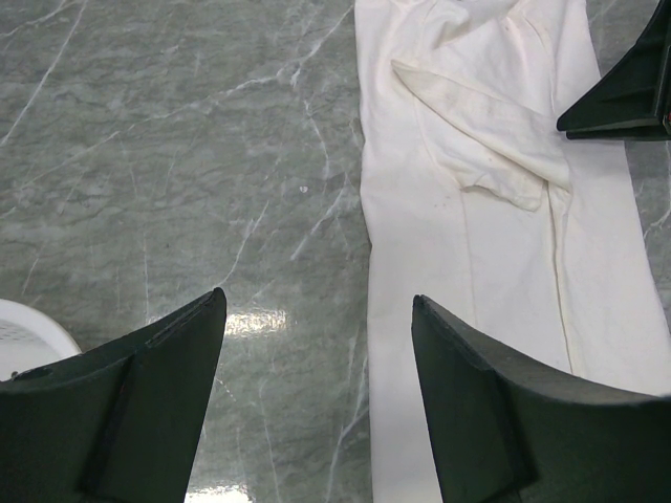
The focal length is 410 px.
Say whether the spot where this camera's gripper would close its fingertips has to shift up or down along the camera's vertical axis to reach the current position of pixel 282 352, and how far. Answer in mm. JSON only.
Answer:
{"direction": "down", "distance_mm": 63}

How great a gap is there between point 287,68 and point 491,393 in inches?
15.69

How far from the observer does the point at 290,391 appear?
0.329 metres

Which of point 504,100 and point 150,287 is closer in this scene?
point 150,287

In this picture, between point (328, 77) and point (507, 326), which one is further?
point (328, 77)

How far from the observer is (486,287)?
36.4cm

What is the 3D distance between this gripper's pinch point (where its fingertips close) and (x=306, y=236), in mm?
218

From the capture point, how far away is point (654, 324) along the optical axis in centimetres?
37.9

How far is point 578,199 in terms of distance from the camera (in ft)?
1.300

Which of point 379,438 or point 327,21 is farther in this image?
point 327,21

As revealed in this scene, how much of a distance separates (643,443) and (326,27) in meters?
0.460

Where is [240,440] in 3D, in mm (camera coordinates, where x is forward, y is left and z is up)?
(316, 72, -144)

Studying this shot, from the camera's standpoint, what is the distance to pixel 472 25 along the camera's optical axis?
0.431m

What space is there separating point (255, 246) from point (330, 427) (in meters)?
0.161

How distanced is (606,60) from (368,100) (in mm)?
284

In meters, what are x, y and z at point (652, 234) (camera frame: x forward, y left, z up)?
(0.404, -0.317, 0.020)

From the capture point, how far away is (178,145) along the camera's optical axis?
0.373 meters

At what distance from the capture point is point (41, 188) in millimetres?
349

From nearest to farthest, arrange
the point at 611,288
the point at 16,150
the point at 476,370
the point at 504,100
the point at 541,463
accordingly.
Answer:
1. the point at 541,463
2. the point at 476,370
3. the point at 16,150
4. the point at 611,288
5. the point at 504,100

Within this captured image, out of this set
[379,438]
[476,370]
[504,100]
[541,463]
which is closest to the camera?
[541,463]

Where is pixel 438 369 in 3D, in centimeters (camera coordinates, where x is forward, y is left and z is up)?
(11.3, -2.9, -3.2)

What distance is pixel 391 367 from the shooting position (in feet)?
1.108

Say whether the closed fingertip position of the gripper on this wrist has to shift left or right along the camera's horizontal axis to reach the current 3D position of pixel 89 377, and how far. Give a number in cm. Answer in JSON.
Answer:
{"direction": "left", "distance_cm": 3.7}

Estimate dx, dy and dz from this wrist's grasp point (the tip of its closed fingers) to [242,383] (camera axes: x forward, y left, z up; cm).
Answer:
(17.7, 6.7, -8.5)

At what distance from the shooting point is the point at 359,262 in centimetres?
36.3

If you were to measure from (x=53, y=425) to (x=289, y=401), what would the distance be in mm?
283

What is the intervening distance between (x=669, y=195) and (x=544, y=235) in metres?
0.158
